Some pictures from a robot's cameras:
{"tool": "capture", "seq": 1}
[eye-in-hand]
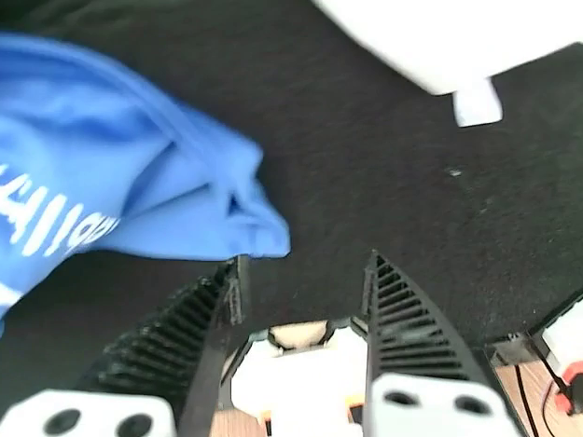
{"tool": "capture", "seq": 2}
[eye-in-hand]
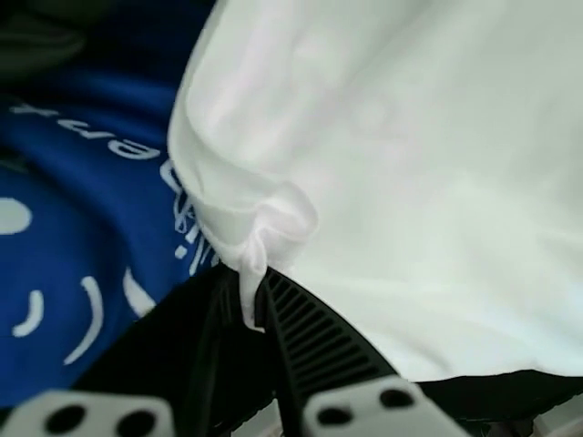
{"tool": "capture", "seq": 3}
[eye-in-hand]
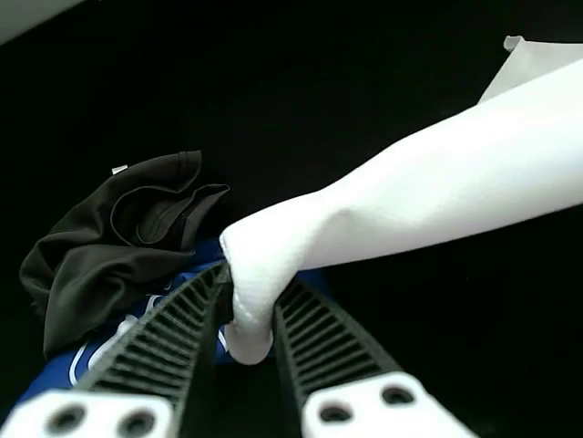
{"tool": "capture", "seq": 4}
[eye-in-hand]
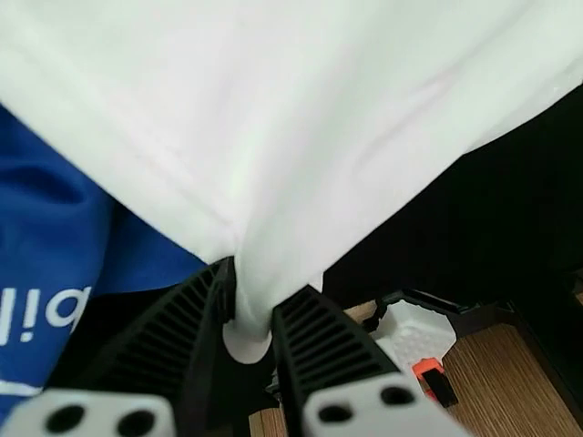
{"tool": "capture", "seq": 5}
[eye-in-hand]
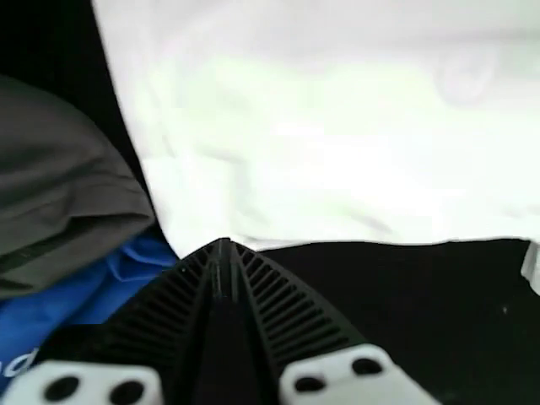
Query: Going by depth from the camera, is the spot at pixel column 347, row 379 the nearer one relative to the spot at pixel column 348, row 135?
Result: yes
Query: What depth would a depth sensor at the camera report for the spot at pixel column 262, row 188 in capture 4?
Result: approx. 13.9 cm
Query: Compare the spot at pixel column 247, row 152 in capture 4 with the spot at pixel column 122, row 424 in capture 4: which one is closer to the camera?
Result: the spot at pixel column 122, row 424 in capture 4
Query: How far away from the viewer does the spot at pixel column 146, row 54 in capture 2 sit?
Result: approx. 12.5 cm
